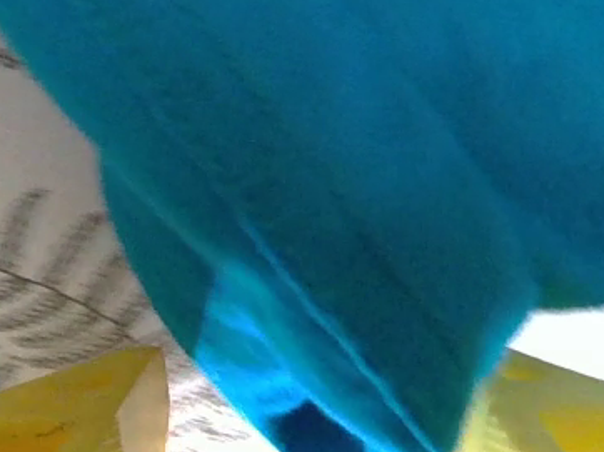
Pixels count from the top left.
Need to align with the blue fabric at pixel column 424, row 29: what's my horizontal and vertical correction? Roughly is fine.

Right by 1 in and up by 2 in

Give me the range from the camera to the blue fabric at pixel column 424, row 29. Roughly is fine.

3 in

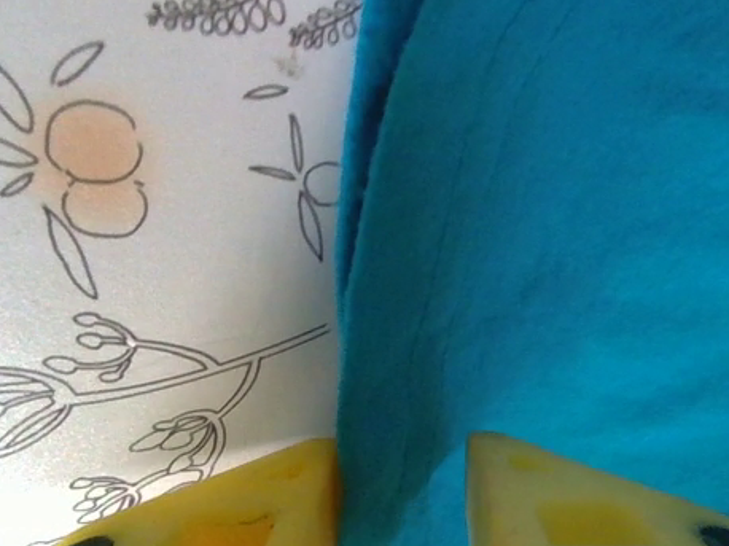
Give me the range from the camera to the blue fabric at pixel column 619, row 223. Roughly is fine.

4 in

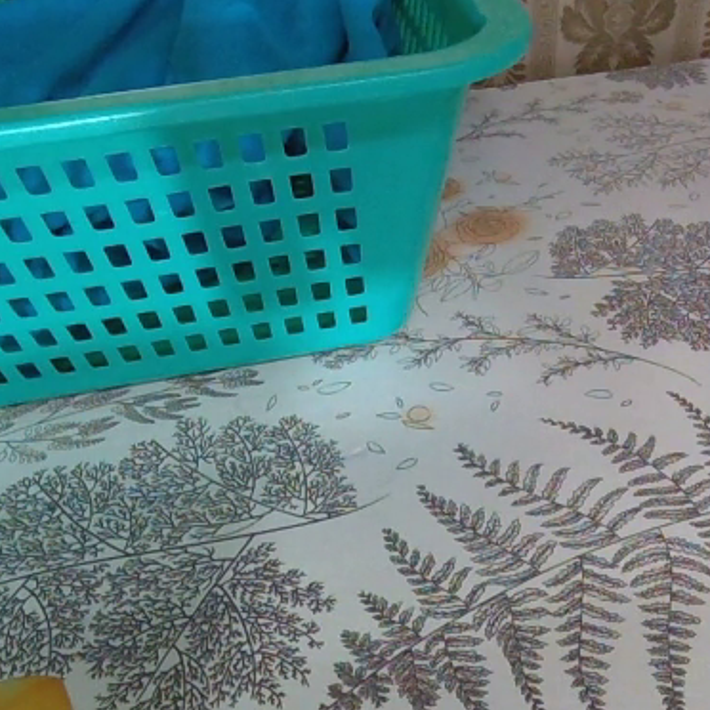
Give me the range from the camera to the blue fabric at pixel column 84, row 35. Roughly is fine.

11 in

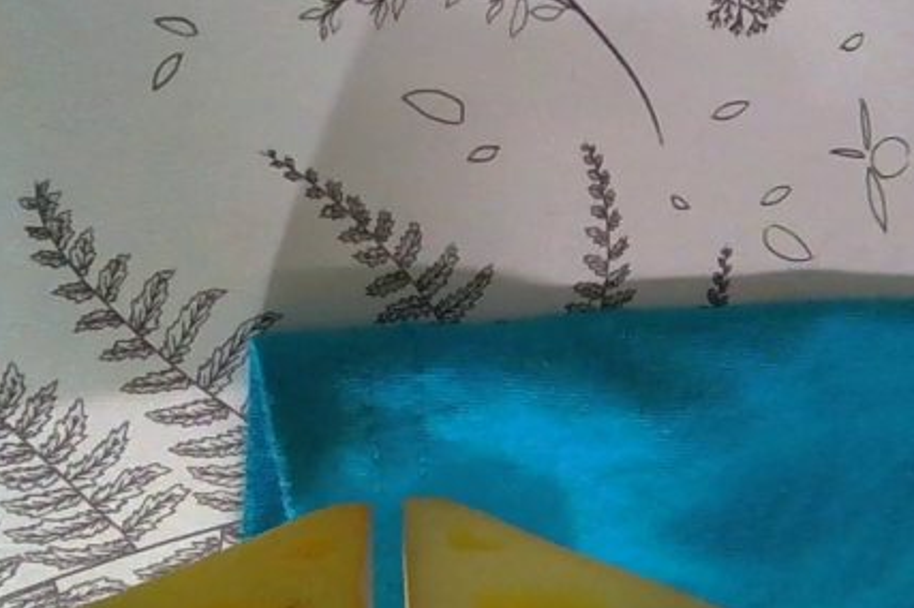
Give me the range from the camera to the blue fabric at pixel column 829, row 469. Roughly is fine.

5 in

